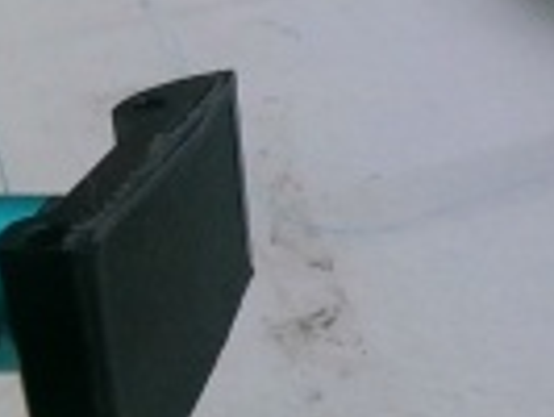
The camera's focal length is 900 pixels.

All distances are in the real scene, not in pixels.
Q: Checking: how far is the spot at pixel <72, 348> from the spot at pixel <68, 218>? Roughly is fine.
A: 10 mm
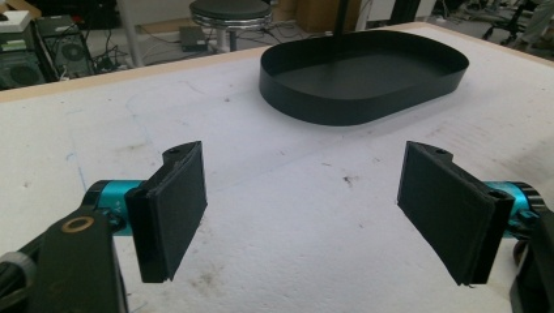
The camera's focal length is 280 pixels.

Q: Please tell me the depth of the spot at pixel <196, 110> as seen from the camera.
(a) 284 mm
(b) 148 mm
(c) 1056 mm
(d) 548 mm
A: a
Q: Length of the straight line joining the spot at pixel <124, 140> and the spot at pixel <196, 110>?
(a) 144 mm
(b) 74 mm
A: b
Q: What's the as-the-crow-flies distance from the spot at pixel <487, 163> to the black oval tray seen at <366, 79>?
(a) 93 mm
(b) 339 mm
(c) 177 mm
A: c
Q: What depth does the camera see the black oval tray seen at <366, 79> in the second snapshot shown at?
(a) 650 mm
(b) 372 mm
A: b
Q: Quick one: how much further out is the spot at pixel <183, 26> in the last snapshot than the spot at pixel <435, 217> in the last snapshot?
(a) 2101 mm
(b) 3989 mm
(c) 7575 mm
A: a
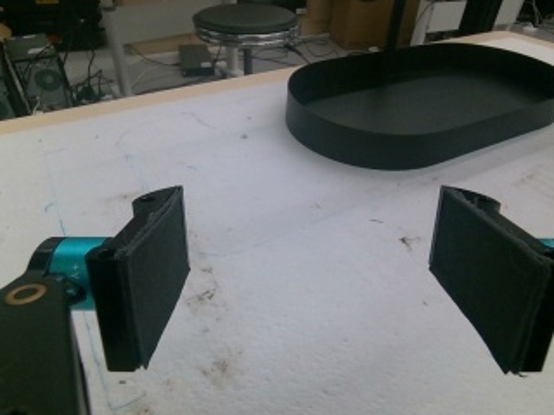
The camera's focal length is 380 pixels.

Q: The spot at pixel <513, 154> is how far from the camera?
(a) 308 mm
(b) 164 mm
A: a
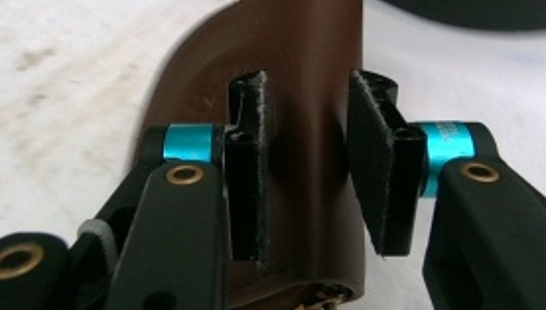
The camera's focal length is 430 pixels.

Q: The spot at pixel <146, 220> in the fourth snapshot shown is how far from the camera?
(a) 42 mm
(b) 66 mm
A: b
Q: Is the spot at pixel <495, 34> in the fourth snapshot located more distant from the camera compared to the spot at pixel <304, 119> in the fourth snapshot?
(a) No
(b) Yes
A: b
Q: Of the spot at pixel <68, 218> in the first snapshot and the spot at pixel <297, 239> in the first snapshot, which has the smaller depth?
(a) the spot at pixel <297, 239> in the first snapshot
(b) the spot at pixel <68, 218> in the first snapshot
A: b
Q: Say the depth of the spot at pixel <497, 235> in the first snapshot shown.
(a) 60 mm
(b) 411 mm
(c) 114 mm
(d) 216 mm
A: d
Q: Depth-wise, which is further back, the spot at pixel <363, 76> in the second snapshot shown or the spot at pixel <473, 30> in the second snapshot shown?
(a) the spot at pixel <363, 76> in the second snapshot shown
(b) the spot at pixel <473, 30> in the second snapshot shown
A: b
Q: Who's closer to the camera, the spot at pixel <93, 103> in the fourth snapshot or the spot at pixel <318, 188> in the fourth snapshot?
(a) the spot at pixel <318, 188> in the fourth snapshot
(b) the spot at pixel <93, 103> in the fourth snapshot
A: a
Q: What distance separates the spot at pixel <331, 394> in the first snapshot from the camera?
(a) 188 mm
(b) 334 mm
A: a
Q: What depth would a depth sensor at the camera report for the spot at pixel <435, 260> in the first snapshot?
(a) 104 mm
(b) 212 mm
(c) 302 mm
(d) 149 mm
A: b
